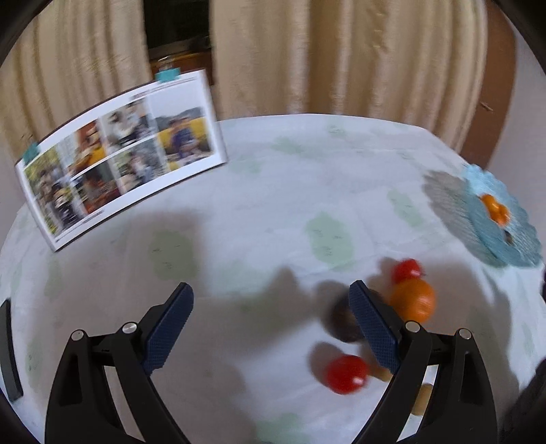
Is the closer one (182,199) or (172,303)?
(172,303)

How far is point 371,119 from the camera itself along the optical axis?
1.309ft

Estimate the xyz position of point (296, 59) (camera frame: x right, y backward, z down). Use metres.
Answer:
(0.063, -0.396, -0.409)

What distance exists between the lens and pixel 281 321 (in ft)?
0.480

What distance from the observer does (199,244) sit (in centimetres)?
19.4

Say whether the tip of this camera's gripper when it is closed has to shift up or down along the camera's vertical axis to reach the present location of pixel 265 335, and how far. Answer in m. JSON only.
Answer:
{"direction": "down", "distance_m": 0.046}

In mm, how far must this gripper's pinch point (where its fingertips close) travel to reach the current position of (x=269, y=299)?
37

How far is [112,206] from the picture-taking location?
0.214 m

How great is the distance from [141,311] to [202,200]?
0.142 metres

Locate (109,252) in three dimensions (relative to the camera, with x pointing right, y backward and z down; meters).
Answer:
(-0.181, -0.183, 0.030)

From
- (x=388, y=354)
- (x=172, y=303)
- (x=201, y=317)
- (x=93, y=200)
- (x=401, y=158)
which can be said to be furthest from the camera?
(x=401, y=158)

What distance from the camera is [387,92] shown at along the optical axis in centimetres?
61.0

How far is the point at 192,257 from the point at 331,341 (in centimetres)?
13.9

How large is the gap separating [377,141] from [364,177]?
0.503 feet

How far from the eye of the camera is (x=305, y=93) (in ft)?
1.929

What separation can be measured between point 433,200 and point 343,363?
0.271 metres

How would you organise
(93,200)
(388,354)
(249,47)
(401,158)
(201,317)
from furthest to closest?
(249,47) → (401,158) → (93,200) → (201,317) → (388,354)

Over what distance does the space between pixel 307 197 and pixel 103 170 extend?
0.255m

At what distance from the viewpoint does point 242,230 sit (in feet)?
0.676

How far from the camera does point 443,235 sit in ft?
0.650

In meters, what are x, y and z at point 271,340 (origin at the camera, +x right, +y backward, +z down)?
(0.000, -0.136, 0.083)

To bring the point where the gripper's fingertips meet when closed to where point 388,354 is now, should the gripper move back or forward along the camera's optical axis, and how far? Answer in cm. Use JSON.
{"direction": "back", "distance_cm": 6.9}

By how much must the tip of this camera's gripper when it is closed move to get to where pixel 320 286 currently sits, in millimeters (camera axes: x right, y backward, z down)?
(42, -36, 16)

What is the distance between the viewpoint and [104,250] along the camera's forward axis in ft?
0.605

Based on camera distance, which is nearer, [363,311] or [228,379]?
[363,311]

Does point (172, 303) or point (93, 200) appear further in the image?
point (93, 200)

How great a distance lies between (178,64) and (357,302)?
66.9 centimetres
